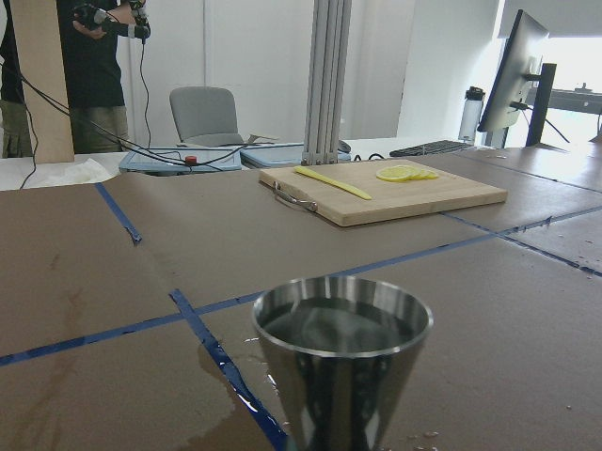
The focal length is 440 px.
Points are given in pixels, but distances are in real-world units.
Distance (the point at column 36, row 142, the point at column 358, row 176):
874 mm
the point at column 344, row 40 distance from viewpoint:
769 mm
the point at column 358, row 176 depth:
728 mm
